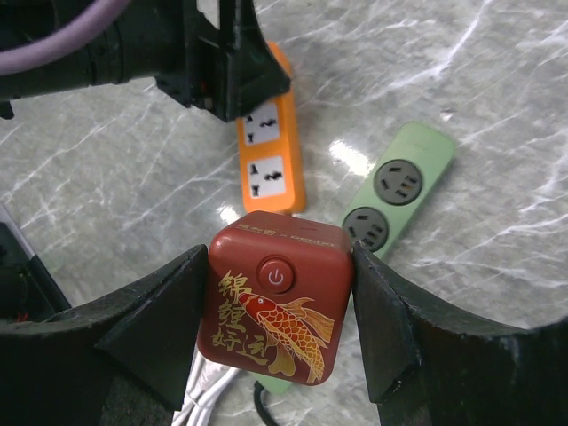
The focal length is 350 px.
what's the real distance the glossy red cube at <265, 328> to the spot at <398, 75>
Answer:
Roughly 26.4 cm.
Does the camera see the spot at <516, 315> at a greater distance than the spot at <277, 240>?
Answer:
yep
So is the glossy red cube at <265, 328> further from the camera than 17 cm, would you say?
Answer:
nope
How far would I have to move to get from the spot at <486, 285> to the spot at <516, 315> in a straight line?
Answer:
About 2.9 cm, straight-line.
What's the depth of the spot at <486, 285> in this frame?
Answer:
I'd say 26.8 cm.
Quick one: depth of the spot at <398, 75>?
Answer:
Approximately 30.8 cm.
